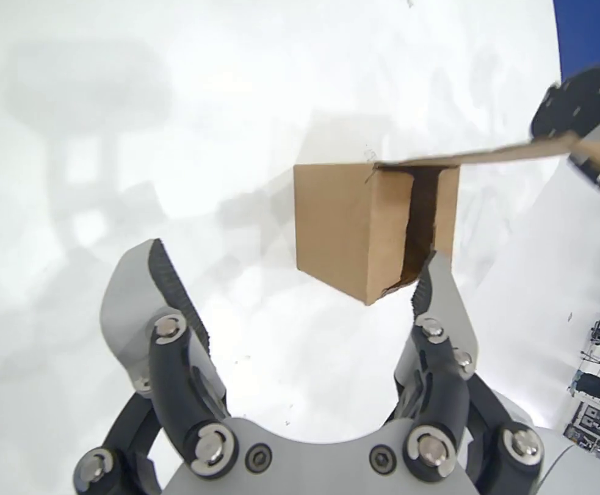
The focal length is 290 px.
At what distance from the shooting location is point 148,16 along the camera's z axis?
15.0 centimetres

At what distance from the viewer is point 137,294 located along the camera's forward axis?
8.4 centimetres

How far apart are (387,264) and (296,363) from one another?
0.440 ft

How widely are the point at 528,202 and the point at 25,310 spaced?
603 mm

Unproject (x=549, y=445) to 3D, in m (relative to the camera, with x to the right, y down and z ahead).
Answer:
(0.345, 0.274, 0.351)

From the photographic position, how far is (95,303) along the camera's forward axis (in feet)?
0.545

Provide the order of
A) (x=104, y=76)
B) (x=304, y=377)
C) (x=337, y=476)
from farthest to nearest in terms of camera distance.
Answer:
(x=304, y=377)
(x=104, y=76)
(x=337, y=476)

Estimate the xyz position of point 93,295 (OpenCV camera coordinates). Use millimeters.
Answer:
(-115, 26, 165)

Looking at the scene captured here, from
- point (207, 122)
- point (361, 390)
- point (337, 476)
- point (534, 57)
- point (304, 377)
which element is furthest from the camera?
point (534, 57)

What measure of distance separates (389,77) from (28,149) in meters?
0.246

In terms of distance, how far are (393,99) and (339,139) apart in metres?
0.069

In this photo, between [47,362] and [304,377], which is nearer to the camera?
[47,362]

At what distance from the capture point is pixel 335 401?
0.972 ft

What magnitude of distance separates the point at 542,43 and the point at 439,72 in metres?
0.244

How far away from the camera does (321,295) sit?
25.4 cm

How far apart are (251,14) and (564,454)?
1.944ft

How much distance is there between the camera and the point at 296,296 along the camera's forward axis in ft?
0.788

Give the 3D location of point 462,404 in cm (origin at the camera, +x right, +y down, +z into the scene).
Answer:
(4.2, 4.0, 7.0)

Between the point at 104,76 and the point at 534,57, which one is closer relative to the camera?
the point at 104,76

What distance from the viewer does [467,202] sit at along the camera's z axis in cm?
34.7

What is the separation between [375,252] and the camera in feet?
0.552

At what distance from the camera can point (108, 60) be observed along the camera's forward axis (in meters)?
0.146

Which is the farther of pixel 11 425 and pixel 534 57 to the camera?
pixel 534 57
